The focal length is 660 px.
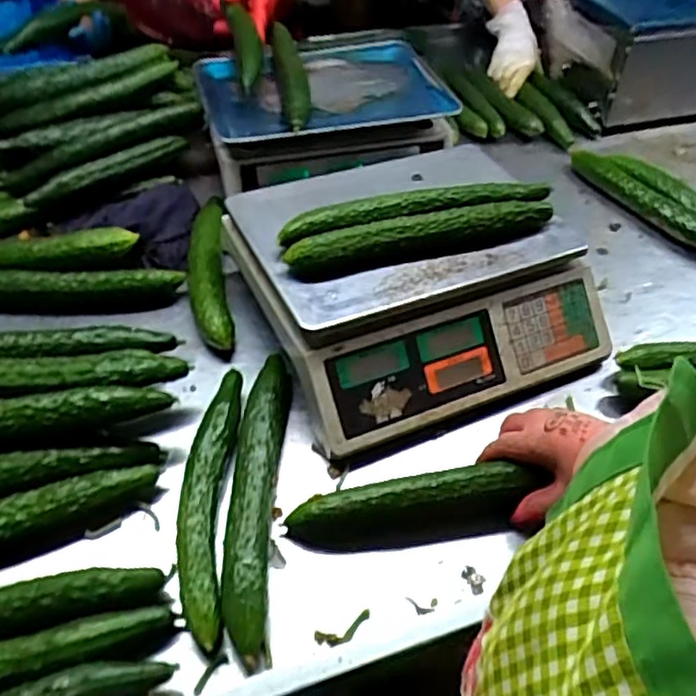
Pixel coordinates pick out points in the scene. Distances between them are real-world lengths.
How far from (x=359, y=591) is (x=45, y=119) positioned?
635mm

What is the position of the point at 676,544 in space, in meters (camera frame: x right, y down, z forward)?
(0.110, 0.066, 0.223)

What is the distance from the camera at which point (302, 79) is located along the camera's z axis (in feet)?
2.45

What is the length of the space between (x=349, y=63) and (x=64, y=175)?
0.37m

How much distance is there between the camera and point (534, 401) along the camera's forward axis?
26.32 inches

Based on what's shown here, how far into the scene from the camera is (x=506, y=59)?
971 millimetres

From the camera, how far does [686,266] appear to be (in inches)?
31.98

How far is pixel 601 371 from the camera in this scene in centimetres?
68.4

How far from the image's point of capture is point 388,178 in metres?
0.71

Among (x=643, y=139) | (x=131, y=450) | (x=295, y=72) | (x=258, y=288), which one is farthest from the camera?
(x=643, y=139)

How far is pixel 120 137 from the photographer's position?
29.78 inches

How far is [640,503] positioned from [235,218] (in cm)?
53.4

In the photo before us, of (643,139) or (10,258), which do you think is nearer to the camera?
(10,258)

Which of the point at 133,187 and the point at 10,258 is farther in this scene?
the point at 133,187

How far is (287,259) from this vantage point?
603mm

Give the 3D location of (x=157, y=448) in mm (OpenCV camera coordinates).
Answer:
(-170, 90, 594)

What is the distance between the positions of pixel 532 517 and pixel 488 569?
0.06 metres

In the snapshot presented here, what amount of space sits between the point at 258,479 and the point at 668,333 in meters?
0.49

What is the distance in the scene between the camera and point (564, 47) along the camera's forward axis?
0.99m

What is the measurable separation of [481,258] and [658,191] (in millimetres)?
358

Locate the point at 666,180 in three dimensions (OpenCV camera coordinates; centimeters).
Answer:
(41.7, -22.0, 87.0)

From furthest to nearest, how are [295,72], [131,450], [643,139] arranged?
[643,139]
[295,72]
[131,450]
